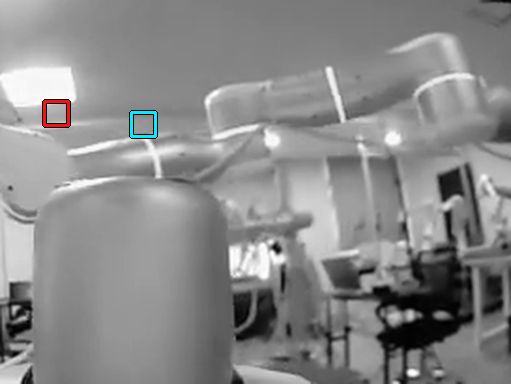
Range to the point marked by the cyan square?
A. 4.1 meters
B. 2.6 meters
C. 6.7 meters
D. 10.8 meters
A
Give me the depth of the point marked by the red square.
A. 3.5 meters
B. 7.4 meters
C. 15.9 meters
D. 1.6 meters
A
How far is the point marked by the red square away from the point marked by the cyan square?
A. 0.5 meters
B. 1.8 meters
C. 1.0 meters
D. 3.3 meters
C
